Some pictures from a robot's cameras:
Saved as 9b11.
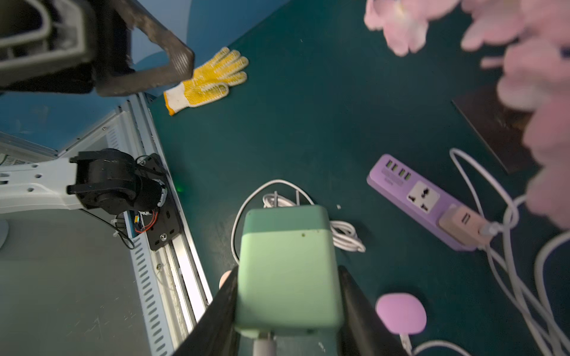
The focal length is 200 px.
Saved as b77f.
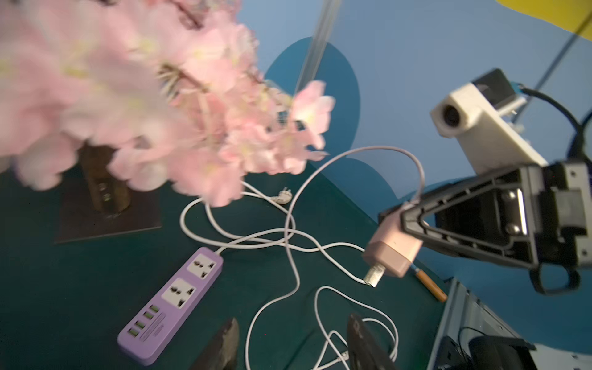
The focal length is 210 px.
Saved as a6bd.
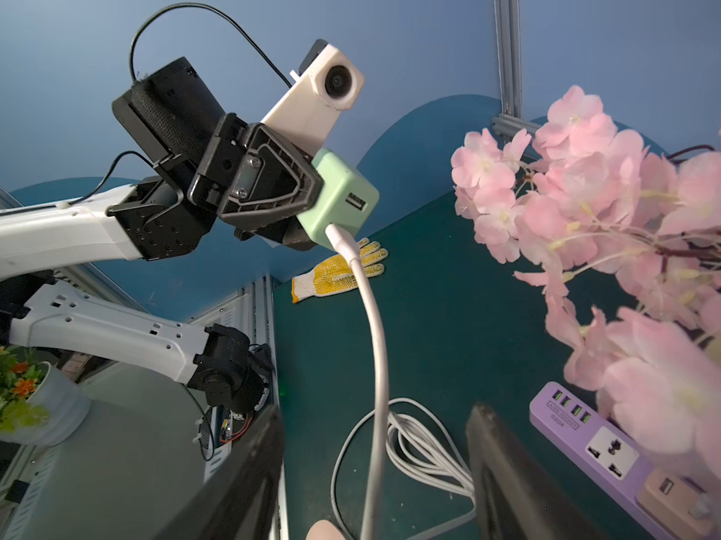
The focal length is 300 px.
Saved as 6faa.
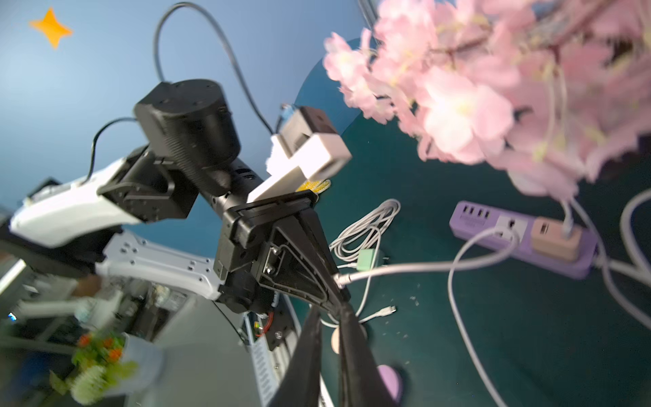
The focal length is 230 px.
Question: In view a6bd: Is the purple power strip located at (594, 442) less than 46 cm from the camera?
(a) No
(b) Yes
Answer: (b) Yes

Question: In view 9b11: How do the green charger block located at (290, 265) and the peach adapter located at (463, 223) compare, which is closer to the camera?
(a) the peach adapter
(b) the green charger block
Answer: (b) the green charger block

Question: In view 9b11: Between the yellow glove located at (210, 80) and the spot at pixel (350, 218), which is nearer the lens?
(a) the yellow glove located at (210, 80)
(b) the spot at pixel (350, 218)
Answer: (b) the spot at pixel (350, 218)

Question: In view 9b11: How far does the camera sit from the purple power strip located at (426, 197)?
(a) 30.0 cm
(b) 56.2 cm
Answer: (a) 30.0 cm

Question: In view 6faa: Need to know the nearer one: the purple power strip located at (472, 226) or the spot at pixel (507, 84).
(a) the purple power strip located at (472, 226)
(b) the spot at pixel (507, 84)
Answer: (b) the spot at pixel (507, 84)

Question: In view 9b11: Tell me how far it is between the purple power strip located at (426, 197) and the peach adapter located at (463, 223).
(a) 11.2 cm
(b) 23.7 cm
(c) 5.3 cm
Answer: (c) 5.3 cm

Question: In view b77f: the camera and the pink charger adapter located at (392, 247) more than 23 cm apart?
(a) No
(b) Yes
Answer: (a) No

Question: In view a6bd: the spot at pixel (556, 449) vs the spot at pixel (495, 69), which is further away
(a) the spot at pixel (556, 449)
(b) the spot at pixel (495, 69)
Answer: (b) the spot at pixel (495, 69)

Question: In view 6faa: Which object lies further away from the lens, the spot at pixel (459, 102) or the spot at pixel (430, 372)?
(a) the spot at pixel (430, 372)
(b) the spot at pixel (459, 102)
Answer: (a) the spot at pixel (430, 372)

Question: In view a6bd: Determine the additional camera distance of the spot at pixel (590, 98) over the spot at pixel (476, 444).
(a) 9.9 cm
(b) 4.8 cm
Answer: (a) 9.9 cm

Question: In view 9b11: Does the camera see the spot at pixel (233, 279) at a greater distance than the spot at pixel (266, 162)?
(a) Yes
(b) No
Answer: (b) No

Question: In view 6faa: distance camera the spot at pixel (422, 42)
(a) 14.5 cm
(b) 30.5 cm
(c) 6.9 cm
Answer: (a) 14.5 cm

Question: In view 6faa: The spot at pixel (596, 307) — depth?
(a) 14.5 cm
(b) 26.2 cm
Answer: (b) 26.2 cm

